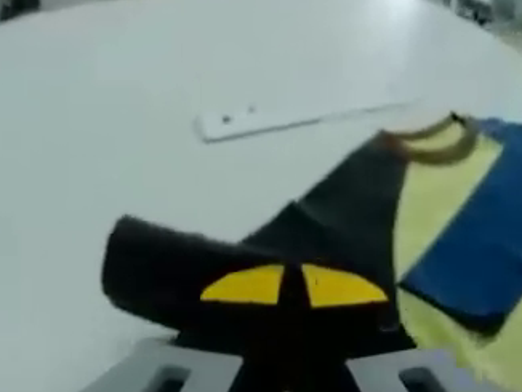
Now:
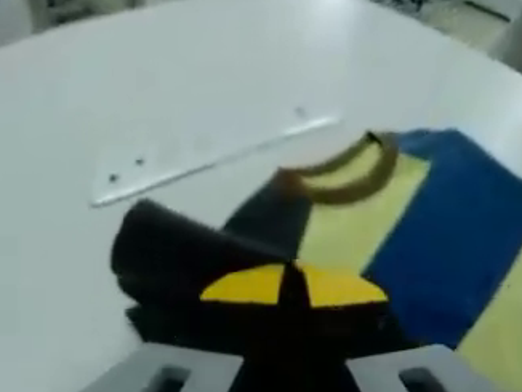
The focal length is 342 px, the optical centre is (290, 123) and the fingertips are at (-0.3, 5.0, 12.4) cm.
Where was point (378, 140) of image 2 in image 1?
[461, 120]
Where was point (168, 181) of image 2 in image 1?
[278, 128]
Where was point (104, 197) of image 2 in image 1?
[216, 134]
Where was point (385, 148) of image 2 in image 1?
[467, 127]
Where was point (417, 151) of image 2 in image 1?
[493, 134]
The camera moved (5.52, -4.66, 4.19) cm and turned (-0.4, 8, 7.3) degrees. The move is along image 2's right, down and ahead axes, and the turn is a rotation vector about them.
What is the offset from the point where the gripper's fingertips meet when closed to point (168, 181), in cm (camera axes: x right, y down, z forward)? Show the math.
In image 1: (278, 128)
Lens distortion: too large to triangulate
Depth by eye ≈ 30.5 cm
Right of the camera ≈ -11.4 cm
Down from the camera ≈ 5.5 cm
From the fingertips = (right, down, depth) − fingertips = (-11.4, 5.5, 30.5) − (-0.3, 5.0, 12.4) = (-11.1, 0.5, 18.1) cm
Would closing now pinch that exact spot? no
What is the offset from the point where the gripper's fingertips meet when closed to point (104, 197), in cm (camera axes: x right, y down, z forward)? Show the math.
In image 1: (216, 134)
Lens distortion: too large to triangulate
Depth by eye ≈ 27.9 cm
Right of the camera ≈ -17.2 cm
Down from the camera ≈ 6.9 cm
From the fingertips = (right, down, depth) − fingertips = (-17.2, 6.9, 27.9) − (-0.3, 5.0, 12.4) = (-16.9, 1.9, 15.5) cm
Would closing now pinch that exact spot? no
